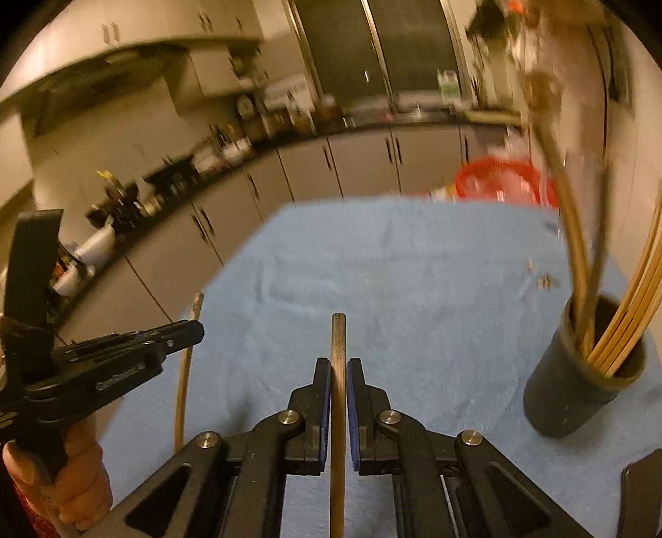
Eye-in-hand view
What's the camera depth reading for the surface at (313, 199)? -> 67.7 in.
Tell me the distance between the surface at (480, 270) and the surface at (135, 353). -> 14.2 in.
Identify whichever of the surface at (341, 85) and the surface at (480, 270) lies farther from the camera. -> The surface at (341, 85).
Q: distance between the surface at (313, 199) and the surface at (240, 402)? -> 63.0 in.
what depth is the surface at (396, 284) at -> 12.7 in.
Does the camera see the surface at (240, 402) from a shorter distance than the surface at (465, 451)? -> No.
distance the surface at (465, 451) and the surface at (396, 284) -> 10.7 in.
Report the depth value at the surface at (135, 353). -> 3.9 in.
